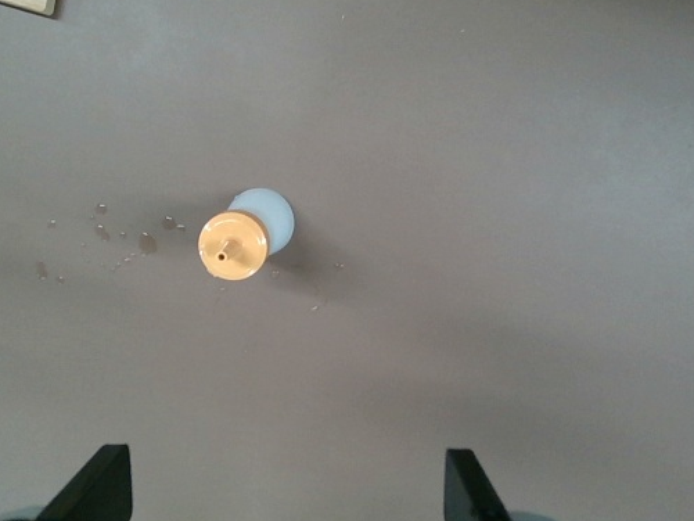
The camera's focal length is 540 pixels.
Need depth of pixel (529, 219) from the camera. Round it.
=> About 0.57 m.
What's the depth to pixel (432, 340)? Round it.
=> About 0.60 m.
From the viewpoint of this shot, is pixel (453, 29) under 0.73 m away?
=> Yes.
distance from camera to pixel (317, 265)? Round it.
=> About 0.58 m.
